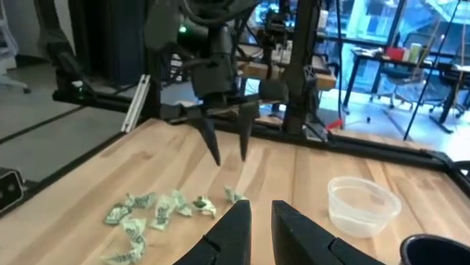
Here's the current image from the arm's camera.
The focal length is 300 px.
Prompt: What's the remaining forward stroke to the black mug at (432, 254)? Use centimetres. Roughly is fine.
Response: 16

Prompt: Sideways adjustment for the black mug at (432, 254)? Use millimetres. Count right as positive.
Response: 191

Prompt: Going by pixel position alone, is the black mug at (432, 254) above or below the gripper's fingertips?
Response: below

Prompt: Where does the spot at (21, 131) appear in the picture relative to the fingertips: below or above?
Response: above

